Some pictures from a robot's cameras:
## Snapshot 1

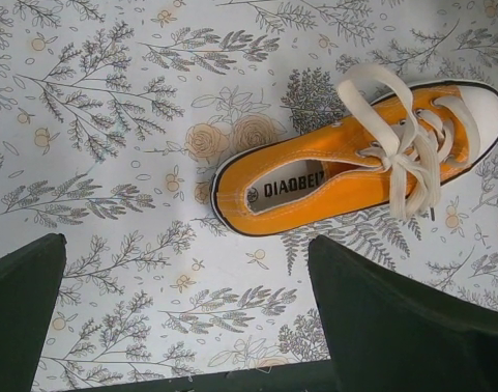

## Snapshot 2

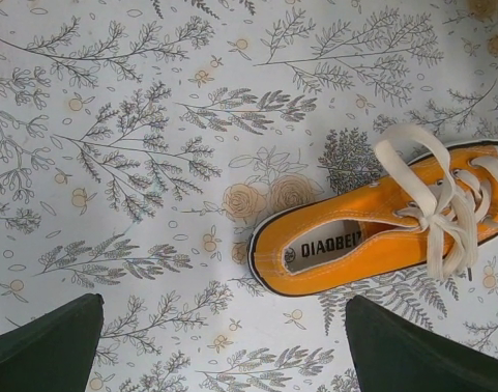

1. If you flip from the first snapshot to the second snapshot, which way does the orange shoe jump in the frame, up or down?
down
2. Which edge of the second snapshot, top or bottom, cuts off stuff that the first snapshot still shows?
bottom
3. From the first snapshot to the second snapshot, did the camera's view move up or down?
up
